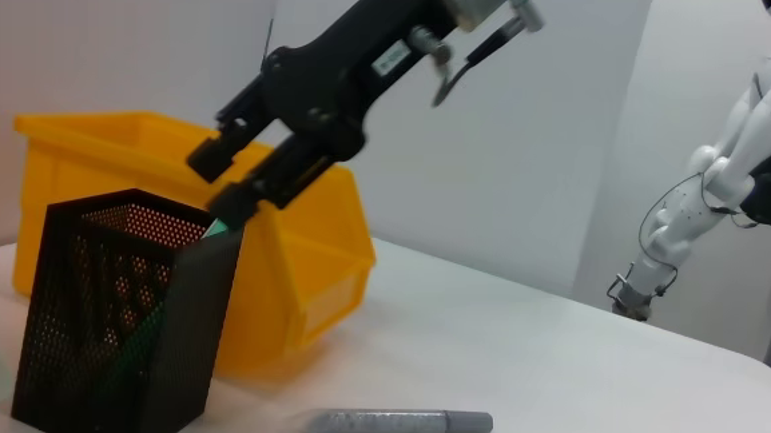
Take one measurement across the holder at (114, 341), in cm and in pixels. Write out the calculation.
Physical span ~ 9.7 cm
Edge pixels: (29, 306), (217, 347)
Apparent span = sqrt((217 - 29)**2 + (347 - 306)**2) = 192 px
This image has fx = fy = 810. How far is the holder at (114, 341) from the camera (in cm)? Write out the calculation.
Depth = focal length * physical span / apparent span = 810 * 9.7 / 192 = 40.9 cm
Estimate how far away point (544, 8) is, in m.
0.849
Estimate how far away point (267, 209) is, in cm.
46.9
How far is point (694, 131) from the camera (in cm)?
239.8
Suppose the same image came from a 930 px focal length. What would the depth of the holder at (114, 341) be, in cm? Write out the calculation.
Depth = focal length * physical span / apparent span = 930 * 9.7 / 192 = 47.0 cm
